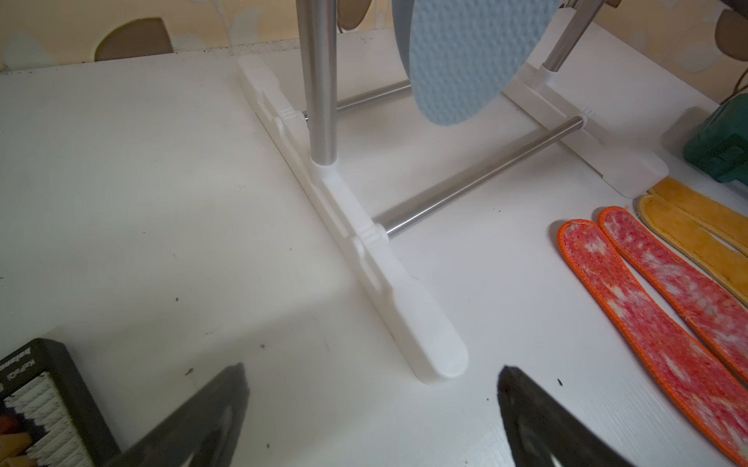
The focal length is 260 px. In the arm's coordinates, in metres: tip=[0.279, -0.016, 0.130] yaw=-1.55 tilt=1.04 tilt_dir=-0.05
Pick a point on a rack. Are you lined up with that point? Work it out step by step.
Rack: at (429, 343)
Where the gripper would land if lowered vertically: (355, 394)
Offset right in the image ≈ 0.049 m
Offset up in the image ≈ 0.028 m
Image right, in the arm's axes = (cos(yaw), sin(yaw)) = (cos(-1.55), sin(-1.55)) = (0.021, -1.000)
Image up, in the arm's axes = (-sin(yaw), cos(yaw)) = (1.000, 0.021)
Move = offset right × image right + offset up × image up = 0.049 × (0.021, -1.000) + 0.028 × (1.000, 0.021) = (0.029, -0.048) m
Target = tip + move = (0.279, -0.016) + (0.029, -0.048) = (0.308, -0.064) m
Length of the move = √(0.029² + (-0.048)²) = 0.056 m
Lined up (within 0.02 m)? 0.056 ≥ 0.02, so no
